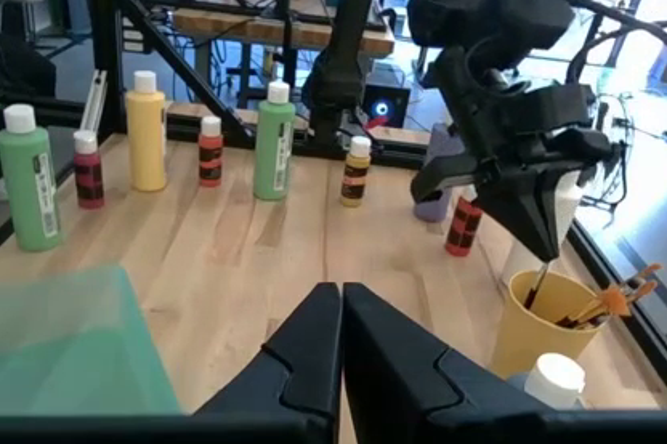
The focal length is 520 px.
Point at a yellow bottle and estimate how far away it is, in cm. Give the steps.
Position in the image: (146, 101)
Endpoints: (144, 71), (146, 191)
Size in pixels = √((146 - 144)² + (191 - 71)²) = 120 px
True size ≈ 16.3 cm
Distance = focal length × true size / size in pixels = 520 × 16.3 / 120 = 70.6 cm
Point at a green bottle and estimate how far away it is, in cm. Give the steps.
Position in the image: (24, 149)
Endpoints: (17, 104), (41, 249)
Size in pixels = √((41 - 17)² + (249 - 104)²) = 147 px
True size ≈ 16.3 cm
Distance = focal length × true size / size in pixels = 520 × 16.3 / 147 = 57.7 cm
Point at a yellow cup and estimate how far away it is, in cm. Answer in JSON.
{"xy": [531, 337], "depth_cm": 43.2}
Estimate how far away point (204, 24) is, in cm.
178.3
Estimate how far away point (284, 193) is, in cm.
75.8
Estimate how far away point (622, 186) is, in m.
2.640
